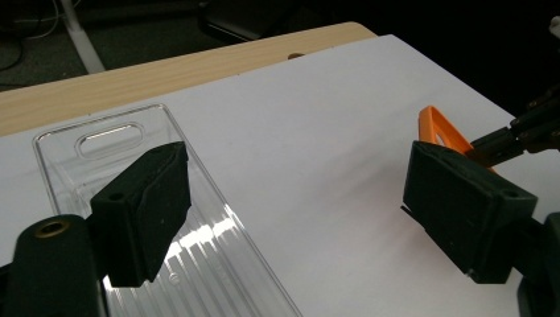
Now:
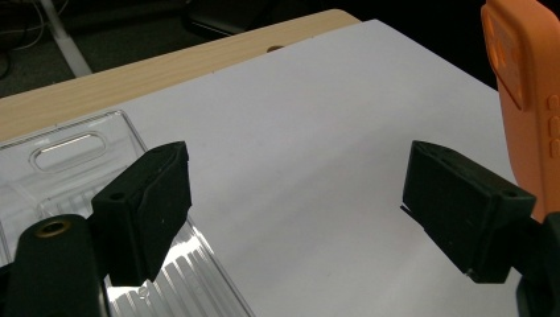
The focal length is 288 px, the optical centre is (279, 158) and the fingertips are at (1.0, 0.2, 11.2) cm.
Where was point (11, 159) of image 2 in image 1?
[60, 143]
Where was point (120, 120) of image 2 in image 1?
[161, 113]
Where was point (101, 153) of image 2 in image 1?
[137, 144]
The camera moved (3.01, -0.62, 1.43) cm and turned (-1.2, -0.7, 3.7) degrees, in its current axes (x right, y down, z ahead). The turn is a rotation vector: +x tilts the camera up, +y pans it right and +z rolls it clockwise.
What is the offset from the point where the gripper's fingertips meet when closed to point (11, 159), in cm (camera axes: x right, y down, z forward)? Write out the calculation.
In image 1: (60, 143)
Lens distortion: small
With the camera's turn undone = (60, 143) rotated by (1.2, 0.7, -3.7) degrees = (65, 151)
Disparity in x = 65 - 11 = 54 px
Pixels from centre = 65 - 279 = -214 px
Depth = (focal length * move right - pixels from centre * move ahead) / disparity = (288 * 3.01 - (-214) * 1.43) / 54 = (866.88 - (-306.02)) / 54 = 1172.9 / 54 = 21.7 cm
Right of the camera ≈ -20.5 cm
Down from the camera ≈ 0.0 cm
Offset = (right, down, depth) - fingertips = (-20.5, 0.0, 21.7) - (1.0, 0.2, 11.2) = (-21.5, -0.2, 10.5) cm
Between the fingers? no
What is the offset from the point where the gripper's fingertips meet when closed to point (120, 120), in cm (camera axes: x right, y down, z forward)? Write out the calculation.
In image 1: (161, 113)
Lens distortion: small
With the camera's turn undone = (161, 113) rotated by (1.2, 0.7, -3.7) degrees = (162, 115)
Disparity in x = 162 - 120 = 42 px
Pixels from centre = 162 - 279 = -117 px
Depth = (focal length * move right - pixels from centre * move ahead) / disparity = (288 * 3.01 - (-117) * 1.43) / 42 = (866.88 - (-167.31)) / 42 = 1034.19 / 42 = 24.6 cm
Right of the camera = (x - centre x) * depth / focal length = (120 - 279) * 24.6 / 288 = -13.6 cm
Down from the camera = (y - centre y) * depth / focal length = (120 - 158) * 24.6 / 288 = -3.2 cm
Offset = (right, down, depth) - fingertips = (-13.6, -3.2, 24.6) - (1.0, 0.2, 11.2) = (-14.6, -3.4, 13.4) cm
Between the fingers? no
